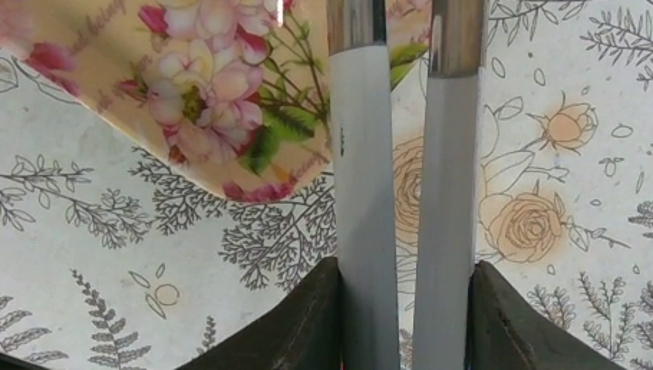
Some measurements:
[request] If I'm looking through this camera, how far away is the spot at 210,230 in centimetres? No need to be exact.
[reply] 20 centimetres
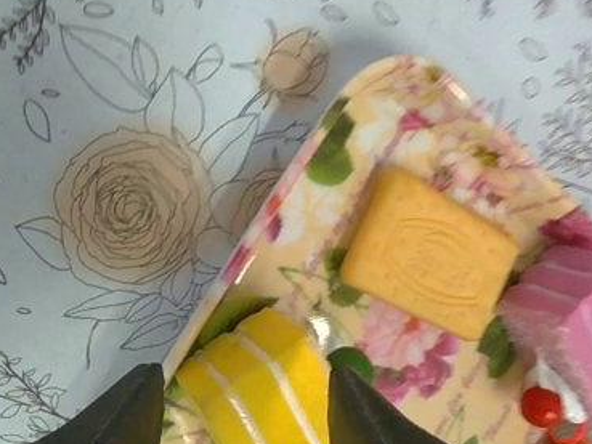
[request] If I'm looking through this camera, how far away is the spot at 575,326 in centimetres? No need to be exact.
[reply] 21 centimetres
